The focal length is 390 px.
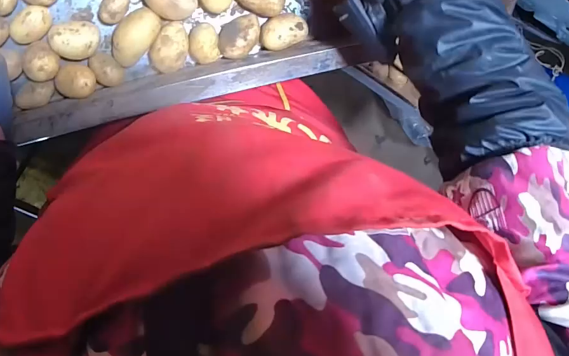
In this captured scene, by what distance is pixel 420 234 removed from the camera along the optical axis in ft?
0.539

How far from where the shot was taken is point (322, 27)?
0.398 m

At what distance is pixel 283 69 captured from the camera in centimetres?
39.8

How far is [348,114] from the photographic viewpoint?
4.210 ft

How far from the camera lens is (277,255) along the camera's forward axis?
0.145m

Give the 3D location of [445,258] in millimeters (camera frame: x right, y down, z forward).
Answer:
(68, 34, 151)

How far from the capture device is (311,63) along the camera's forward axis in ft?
1.324

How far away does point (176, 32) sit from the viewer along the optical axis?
37.0 centimetres

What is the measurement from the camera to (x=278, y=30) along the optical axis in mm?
394

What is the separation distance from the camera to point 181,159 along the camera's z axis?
20.1 centimetres
